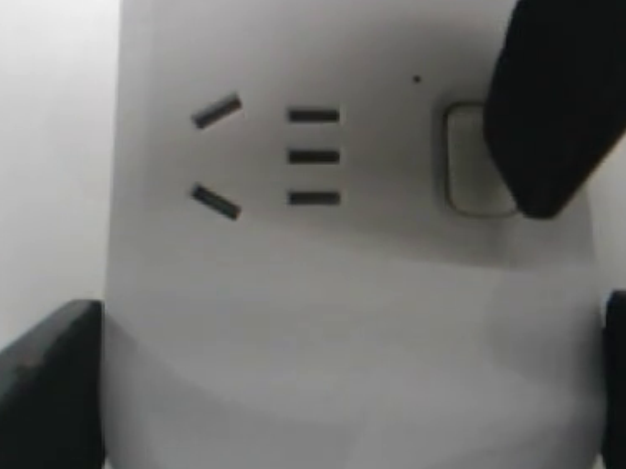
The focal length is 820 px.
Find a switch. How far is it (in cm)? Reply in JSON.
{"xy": [476, 192], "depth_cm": 10.8}
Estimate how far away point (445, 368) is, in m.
0.102
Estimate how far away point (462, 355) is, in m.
0.103
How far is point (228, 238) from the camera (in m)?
0.105
